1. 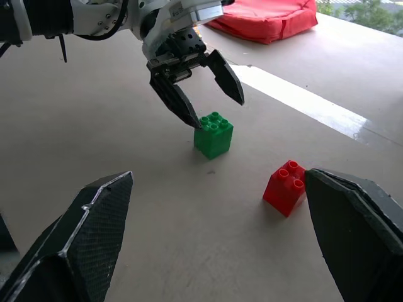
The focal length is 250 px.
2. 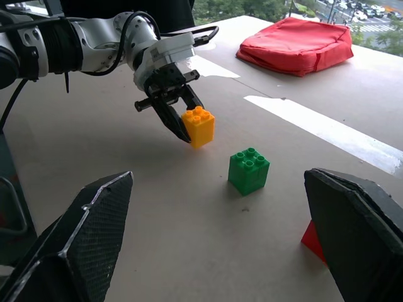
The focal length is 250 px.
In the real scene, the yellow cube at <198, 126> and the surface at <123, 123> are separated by 0.135 m, point to point.
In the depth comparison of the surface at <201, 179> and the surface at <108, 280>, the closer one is the surface at <108, 280>.
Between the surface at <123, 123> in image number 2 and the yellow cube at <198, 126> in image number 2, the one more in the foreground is the yellow cube at <198, 126> in image number 2.
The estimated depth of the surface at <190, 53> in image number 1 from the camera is 0.263 m.
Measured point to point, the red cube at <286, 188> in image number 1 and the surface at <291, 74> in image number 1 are 0.266 m apart.
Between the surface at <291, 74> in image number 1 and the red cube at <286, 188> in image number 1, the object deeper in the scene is the surface at <291, 74> in image number 1.
